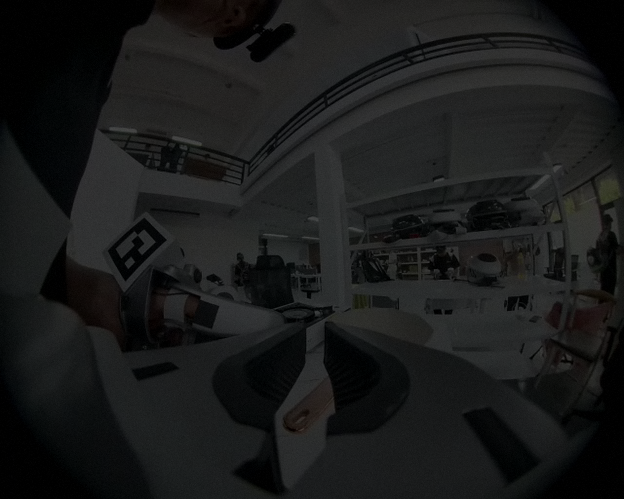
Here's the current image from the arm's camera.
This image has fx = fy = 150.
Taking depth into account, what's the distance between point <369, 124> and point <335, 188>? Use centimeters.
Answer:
73.4 cm
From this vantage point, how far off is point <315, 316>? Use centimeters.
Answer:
50.8 cm
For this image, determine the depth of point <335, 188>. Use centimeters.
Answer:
143.2 cm
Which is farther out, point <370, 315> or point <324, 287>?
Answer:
point <324, 287>
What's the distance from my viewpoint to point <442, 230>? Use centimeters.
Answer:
85.8 cm
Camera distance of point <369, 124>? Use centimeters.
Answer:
111.6 cm
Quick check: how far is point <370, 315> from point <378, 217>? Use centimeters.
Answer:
155.9 cm
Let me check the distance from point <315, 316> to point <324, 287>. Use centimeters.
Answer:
95.9 cm
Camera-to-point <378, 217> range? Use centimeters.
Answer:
175.5 cm
